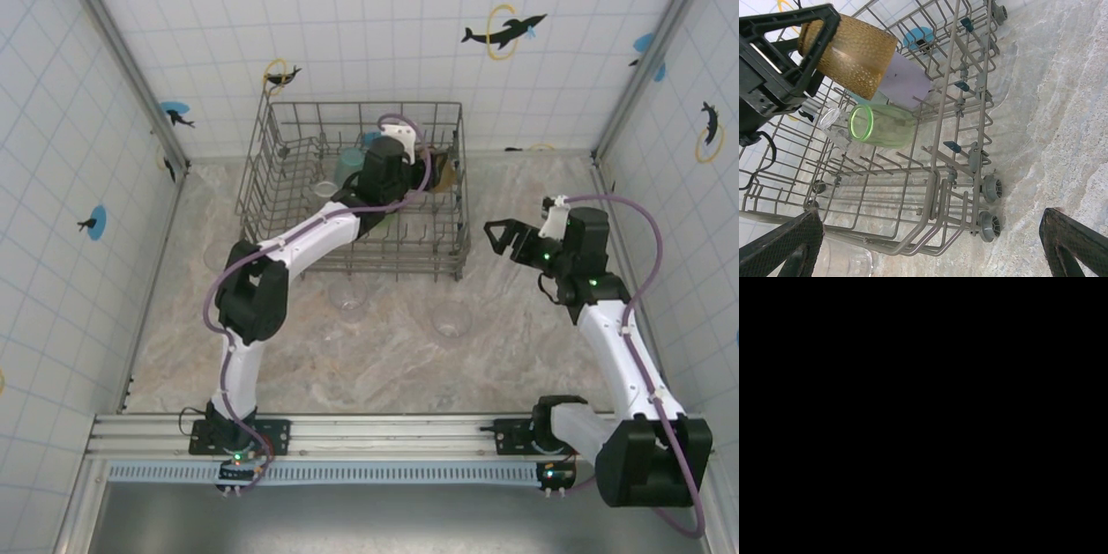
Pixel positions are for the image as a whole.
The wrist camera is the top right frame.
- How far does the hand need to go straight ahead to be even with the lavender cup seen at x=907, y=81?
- 324 mm.
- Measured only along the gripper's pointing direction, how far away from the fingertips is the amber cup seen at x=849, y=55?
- 140 mm more.
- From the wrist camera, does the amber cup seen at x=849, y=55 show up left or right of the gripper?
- Left, I think.
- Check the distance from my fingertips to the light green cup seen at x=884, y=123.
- The light green cup seen at x=884, y=123 is 299 mm away.
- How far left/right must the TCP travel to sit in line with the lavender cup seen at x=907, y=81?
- For the lavender cup seen at x=907, y=81: 38 mm to the left.
